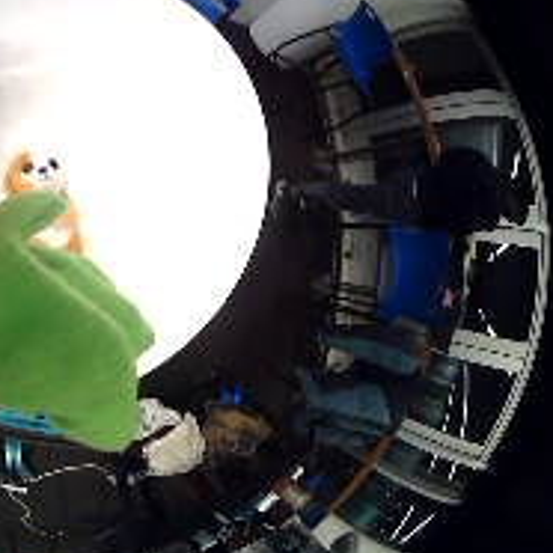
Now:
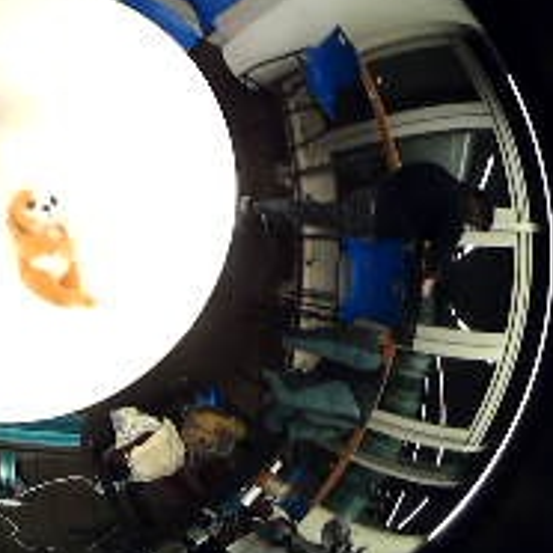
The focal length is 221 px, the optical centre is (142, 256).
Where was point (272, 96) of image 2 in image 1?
[304, 75]
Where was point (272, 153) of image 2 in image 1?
[307, 134]
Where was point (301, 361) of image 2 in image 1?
[335, 360]
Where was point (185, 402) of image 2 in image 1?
[209, 398]
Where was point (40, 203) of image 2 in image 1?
[37, 165]
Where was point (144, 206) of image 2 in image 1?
[161, 173]
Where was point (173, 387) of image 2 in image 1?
[199, 381]
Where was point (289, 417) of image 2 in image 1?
[317, 420]
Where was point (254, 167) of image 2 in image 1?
[289, 148]
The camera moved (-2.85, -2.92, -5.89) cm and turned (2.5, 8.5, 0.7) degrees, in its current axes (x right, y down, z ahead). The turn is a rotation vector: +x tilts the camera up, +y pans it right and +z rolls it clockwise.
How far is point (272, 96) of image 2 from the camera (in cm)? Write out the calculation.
In image 1: (304, 75)
Lens distortion: too large to triangulate
Depth ~ 191.9 cm
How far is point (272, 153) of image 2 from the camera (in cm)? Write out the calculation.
In image 1: (307, 134)
Lens distortion: too large to triangulate
Depth ~ 183.0 cm
